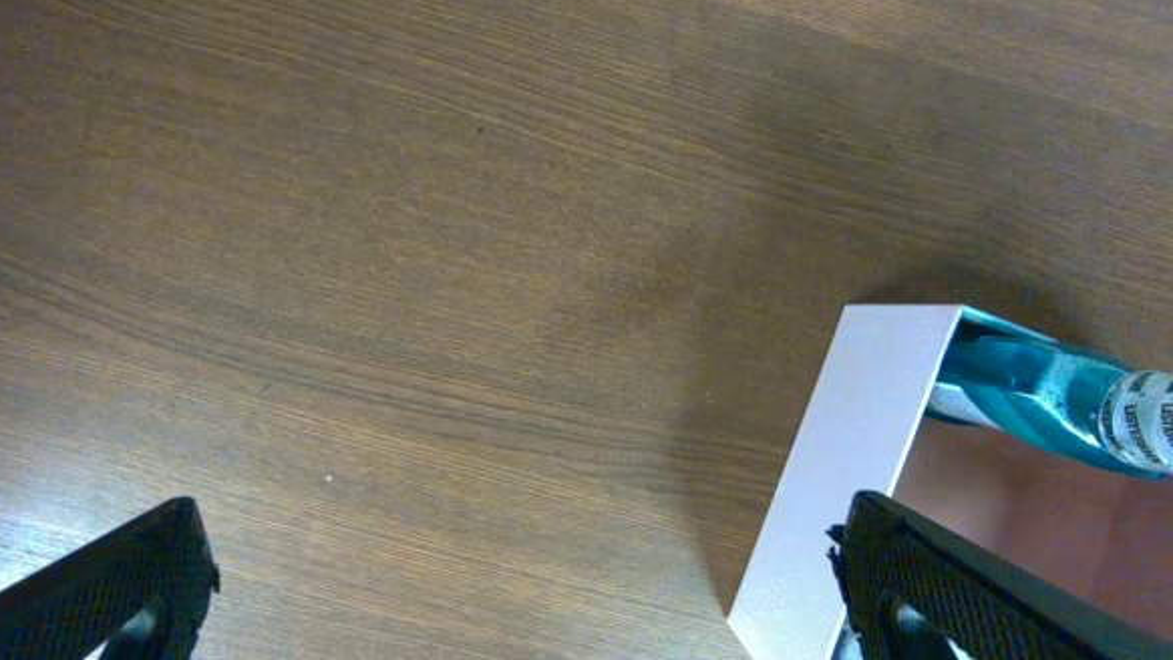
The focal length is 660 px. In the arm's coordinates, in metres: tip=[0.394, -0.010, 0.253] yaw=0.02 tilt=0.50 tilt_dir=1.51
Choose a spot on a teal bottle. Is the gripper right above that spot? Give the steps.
Teal bottle: at (1041, 389)
Where the gripper would land: (508, 381)
Error right in the picture ≈ 0.189 m
Error up in the picture ≈ 0.008 m
Picture right, in the arm's axes = (cos(yaw), sin(yaw)) = (cos(0.02), sin(0.02)) = (1.000, 0.020)
Picture up, in the arm's axes = (-sin(yaw), cos(yaw)) = (-0.020, 1.000)
Move = error right × picture right + error up × picture up = 0.189 × (1.000, 0.020) + 0.008 × (-0.020, 1.000) = (0.189, 0.012) m
Goal = tip + move = (0.394, -0.010) + (0.189, 0.012) = (0.583, 0.002) m
Length of the move = √(0.189² + 0.012²) = 0.189 m
Lined up (within 0.02 m)? 0.189 ≥ 0.02, so no
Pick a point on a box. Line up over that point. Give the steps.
Box: at (1073, 520)
Where the gripper would land: (508, 381)
Error right in the picture ≈ 0.321 m
Error up in the picture ≈ -0.079 m
Picture right, in the arm's axes = (cos(yaw), sin(yaw)) = (cos(0.02), sin(0.02)) = (1.000, 0.020)
Picture up, in the arm's axes = (-sin(yaw), cos(yaw)) = (-0.020, 1.000)
Move = error right × picture right + error up × picture up = 0.321 × (1.000, 0.020) + (-0.079) × (-0.020, 1.000) = (0.323, -0.073) m
Goal = tip + move = (0.394, -0.010) + (0.323, -0.073) = (0.717, -0.083) m
Length of the move = √(0.323² + (-0.073)²) = 0.331 m
Already lined up (within 0.02 m)? 0.331 ≥ 0.02, so no
